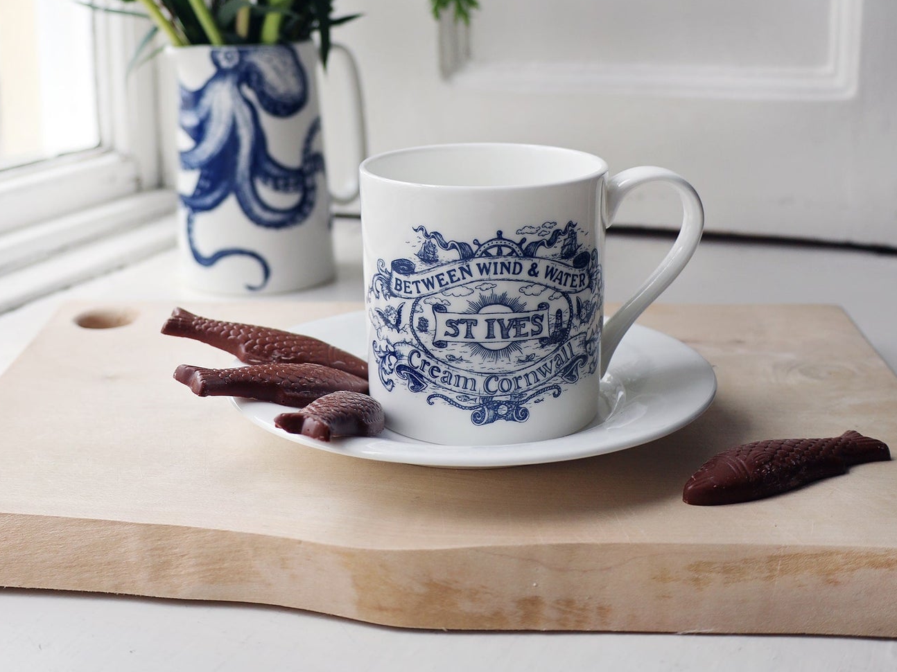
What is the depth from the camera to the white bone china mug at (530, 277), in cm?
40.0
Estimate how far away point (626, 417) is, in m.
0.41
